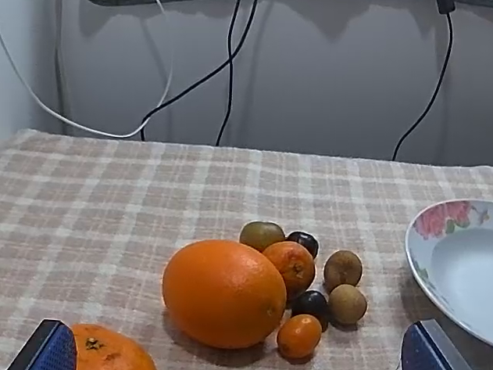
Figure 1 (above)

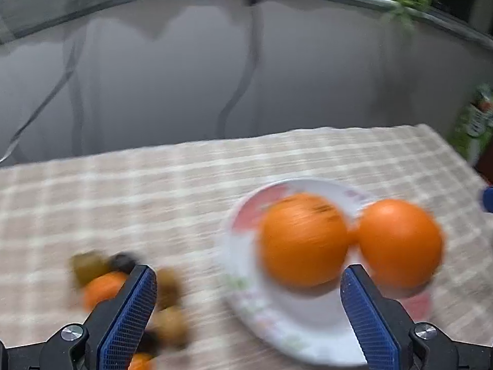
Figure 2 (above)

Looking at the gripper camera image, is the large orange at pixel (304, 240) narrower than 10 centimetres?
yes
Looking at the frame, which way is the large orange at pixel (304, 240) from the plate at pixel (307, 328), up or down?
up
